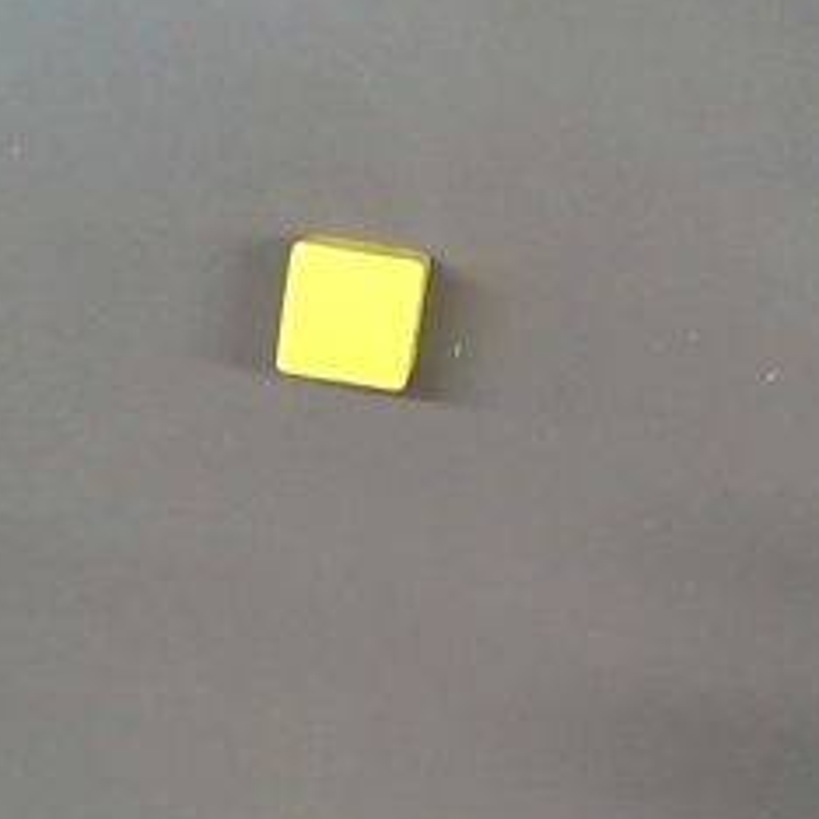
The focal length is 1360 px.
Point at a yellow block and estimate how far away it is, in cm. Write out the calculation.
Location: (355, 295)
Edge pixels: (340, 384), (362, 242)
Apparent size = √((362 − 340)² + (384 − 242)²) = 144 px
Actual size ≈ 5.3 cm
Distance = focal length × actual size ÷ apparent size = 1360 × 5.3 ÷ 144 = 50.1 cm
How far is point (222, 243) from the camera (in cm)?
54.7
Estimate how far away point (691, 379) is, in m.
0.559
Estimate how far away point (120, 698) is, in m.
0.593
